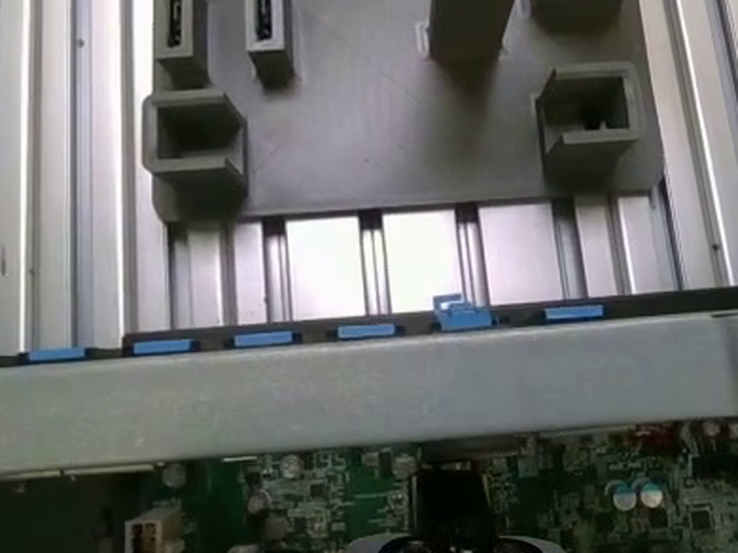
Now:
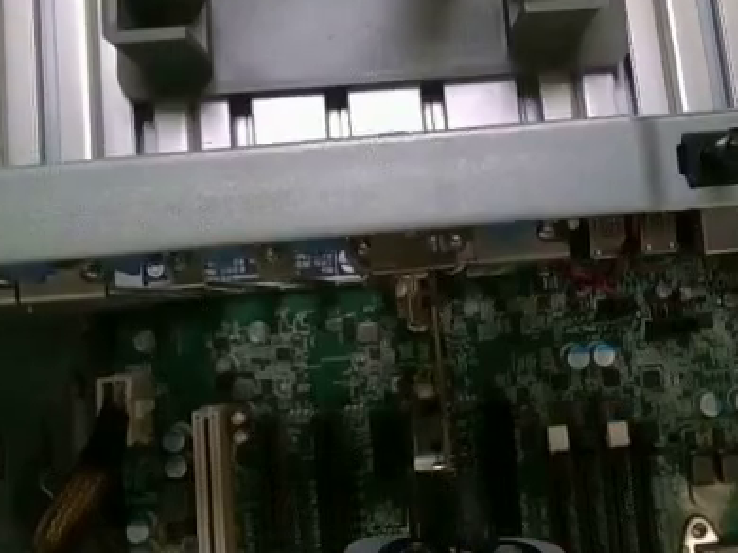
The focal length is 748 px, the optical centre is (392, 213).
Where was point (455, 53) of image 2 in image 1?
[490, 177]
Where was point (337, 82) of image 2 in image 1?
[373, 204]
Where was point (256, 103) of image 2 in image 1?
[290, 224]
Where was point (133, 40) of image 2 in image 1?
[172, 169]
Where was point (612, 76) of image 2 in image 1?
[647, 198]
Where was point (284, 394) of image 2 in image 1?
[318, 534]
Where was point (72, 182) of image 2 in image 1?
[135, 381]
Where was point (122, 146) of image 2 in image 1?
[154, 267]
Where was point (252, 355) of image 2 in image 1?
[285, 490]
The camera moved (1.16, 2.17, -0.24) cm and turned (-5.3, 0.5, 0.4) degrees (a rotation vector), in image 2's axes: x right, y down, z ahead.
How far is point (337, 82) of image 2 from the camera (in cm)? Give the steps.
Same point in image 1: (373, 204)
Lens distortion: small
With the camera's turn undone = (373, 204) rotated by (5.3, -0.5, -0.4) degrees = (366, 135)
Parallax in y = 135 - 82 = 53 px
Pixels from centre = 135 - 213 = -78 px
Depth = (focal length * move down - pixels from centre * move ahead) / parallax = (748 * 2.17 - (-78) * (-0.24)) / 53 = (1623.16 - 18.72) / 53 = 1604.44 / 53 = 30.3 cm
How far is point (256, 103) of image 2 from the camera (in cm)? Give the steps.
Same point in image 1: (290, 224)
Lens distortion: small
With the camera's turn undone = (290, 224) rotated by (5.3, -0.5, -0.4) degrees = (283, 155)
Parallax in y = 155 - 103 = 52 px
Pixels from centre = 155 - 213 = -58 px
Depth = (focal length * move down - pixels from centre * move ahead) / parallax = (748 * 2.17 - (-58) * (-0.24)) / 52 = (1623.16 - 13.92) / 52 = 1609.24 / 52 = 30.9 cm
